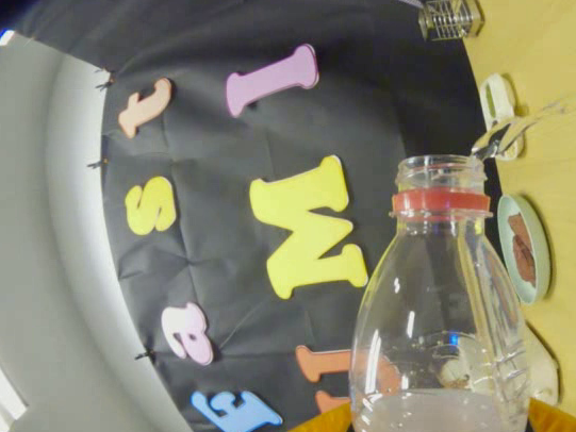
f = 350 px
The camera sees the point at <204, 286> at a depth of 109 cm.
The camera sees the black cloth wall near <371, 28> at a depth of 80 cm.
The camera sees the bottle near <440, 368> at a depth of 8 cm.
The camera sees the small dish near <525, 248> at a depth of 44 cm.
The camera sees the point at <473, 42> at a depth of 59 cm.
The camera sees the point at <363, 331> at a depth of 10 cm.
